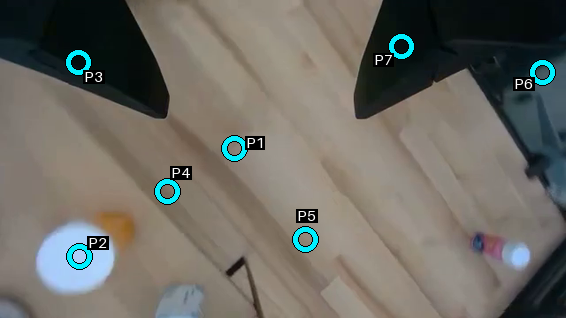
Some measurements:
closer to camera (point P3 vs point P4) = point P3
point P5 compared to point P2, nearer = point P2
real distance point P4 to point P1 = 112 mm
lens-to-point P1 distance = 425 mm
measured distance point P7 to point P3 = 78 mm
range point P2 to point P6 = 709 mm
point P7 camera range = 71 mm
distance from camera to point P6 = 505 mm
